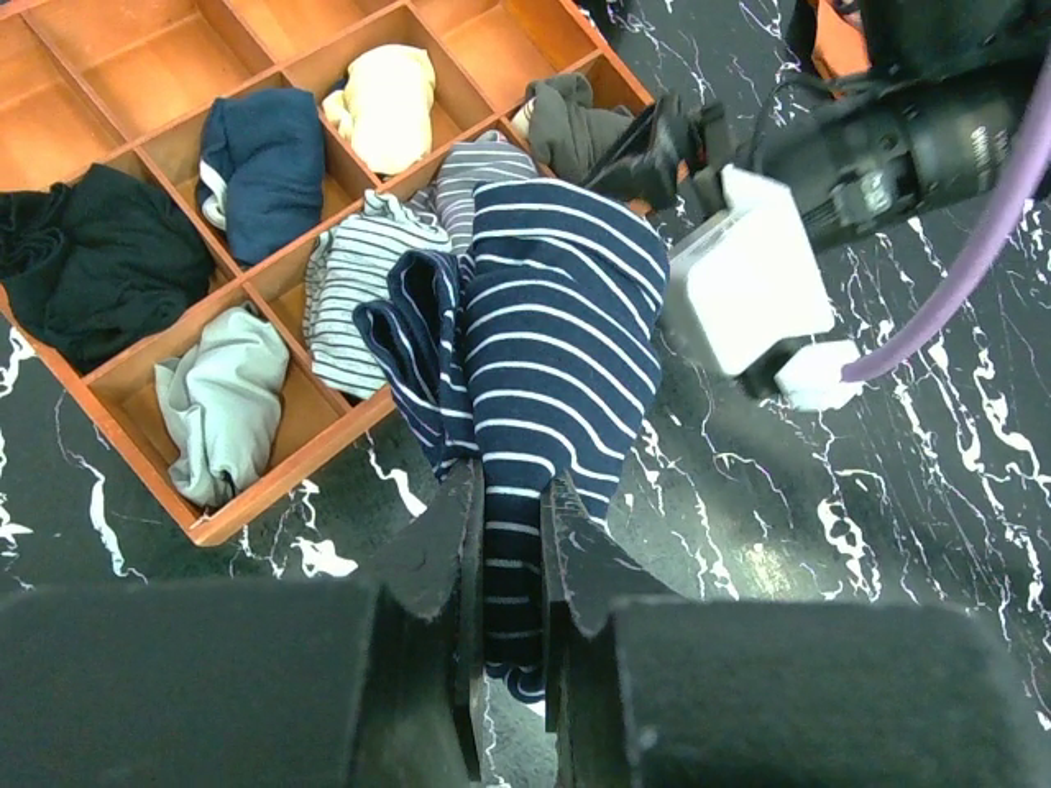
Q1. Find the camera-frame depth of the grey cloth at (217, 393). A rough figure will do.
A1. 297 millimetres

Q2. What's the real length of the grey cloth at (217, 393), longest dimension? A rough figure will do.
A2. 84 millimetres

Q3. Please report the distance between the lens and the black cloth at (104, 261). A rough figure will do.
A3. 286 millimetres

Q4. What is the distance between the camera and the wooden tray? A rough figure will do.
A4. 353 millimetres

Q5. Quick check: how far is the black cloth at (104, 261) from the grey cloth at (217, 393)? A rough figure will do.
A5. 76 millimetres

